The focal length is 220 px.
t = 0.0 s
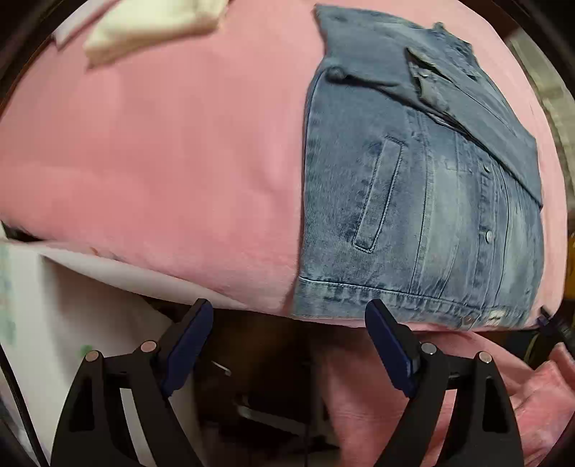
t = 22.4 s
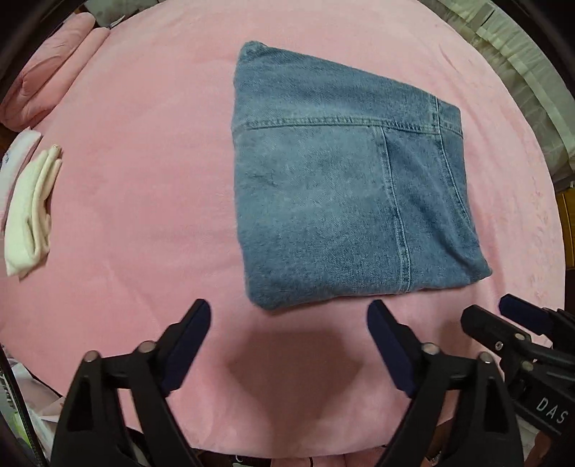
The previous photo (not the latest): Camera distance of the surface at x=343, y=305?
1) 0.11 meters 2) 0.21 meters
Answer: 2) 0.21 meters
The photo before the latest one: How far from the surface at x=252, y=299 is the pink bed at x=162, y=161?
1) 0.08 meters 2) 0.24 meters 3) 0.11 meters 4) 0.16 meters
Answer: 4) 0.16 meters
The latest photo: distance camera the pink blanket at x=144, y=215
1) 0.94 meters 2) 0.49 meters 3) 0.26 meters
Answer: 3) 0.26 meters
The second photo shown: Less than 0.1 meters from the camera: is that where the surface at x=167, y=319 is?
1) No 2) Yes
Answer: 1) No
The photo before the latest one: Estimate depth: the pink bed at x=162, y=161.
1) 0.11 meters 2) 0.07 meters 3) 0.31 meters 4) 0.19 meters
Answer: 4) 0.19 meters
